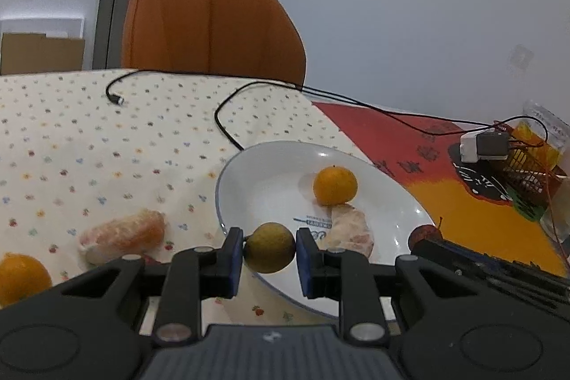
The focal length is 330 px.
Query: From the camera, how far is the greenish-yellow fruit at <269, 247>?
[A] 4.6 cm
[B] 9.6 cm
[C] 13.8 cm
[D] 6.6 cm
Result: C
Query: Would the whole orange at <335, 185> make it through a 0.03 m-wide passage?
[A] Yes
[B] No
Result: B
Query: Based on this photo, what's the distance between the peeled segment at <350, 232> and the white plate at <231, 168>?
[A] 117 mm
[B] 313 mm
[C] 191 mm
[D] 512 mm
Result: A
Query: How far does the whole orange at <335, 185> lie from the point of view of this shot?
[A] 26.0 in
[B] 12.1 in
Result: B
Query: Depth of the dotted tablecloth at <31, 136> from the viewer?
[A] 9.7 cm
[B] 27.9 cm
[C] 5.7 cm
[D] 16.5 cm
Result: B
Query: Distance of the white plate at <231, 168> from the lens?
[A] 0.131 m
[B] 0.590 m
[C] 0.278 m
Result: C
